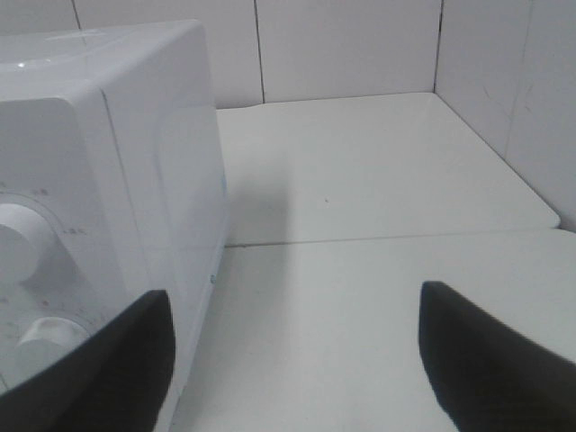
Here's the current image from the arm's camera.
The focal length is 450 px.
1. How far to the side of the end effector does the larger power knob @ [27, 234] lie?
Close to 4.4 in left.
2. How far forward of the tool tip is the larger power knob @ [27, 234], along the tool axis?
3.1 in along the approach axis.
